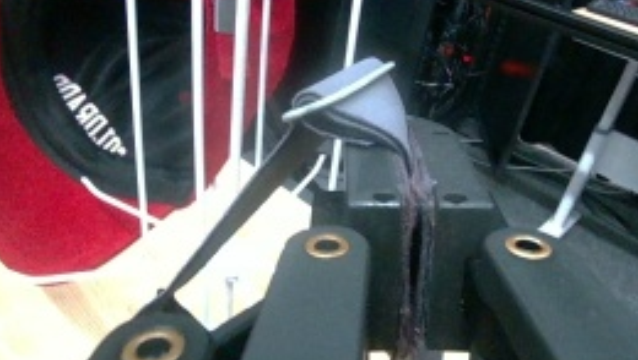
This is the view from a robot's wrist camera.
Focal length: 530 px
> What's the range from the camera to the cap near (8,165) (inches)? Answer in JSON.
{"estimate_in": 14.4}
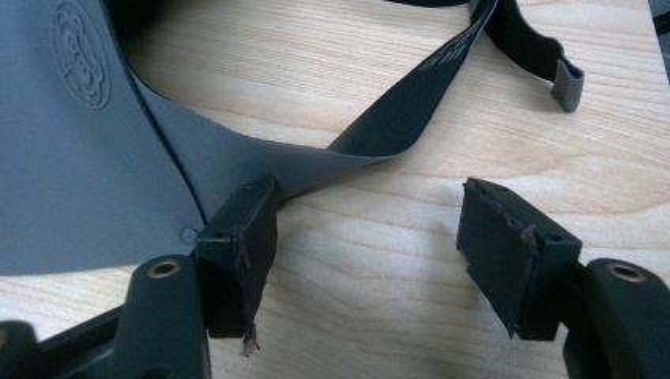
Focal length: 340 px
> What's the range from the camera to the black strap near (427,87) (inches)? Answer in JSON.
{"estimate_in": 5.3}
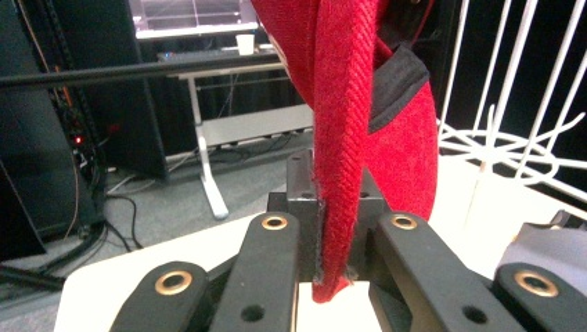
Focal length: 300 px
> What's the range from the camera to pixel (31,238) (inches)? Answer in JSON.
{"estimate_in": 42.4}
